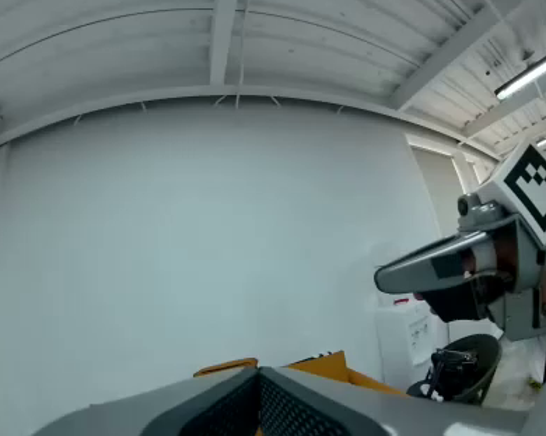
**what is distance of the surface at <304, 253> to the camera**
approx. 1.52 metres

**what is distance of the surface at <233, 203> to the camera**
approx. 1.52 metres

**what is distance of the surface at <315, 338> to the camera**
approx. 1.31 metres

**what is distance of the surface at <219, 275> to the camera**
approx. 1.30 metres

